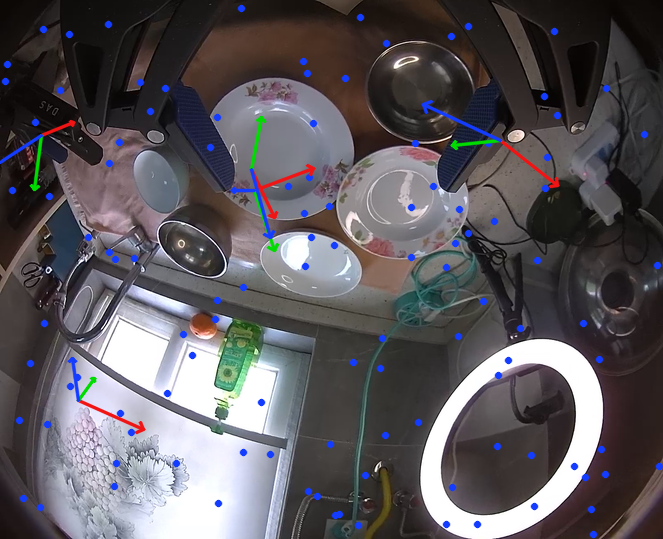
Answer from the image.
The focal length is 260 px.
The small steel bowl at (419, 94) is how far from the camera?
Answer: 0.227 metres.
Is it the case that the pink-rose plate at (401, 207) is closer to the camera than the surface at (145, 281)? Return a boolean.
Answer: True
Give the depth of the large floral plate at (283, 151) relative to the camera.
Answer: 0.311 metres.
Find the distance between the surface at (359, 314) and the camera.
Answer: 0.646 metres.
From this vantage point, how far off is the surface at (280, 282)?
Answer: 0.493 metres.
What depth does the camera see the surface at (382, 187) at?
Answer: 0.335 metres.
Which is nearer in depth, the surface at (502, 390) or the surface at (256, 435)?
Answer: The surface at (502, 390).
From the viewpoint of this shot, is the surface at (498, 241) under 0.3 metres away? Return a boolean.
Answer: False
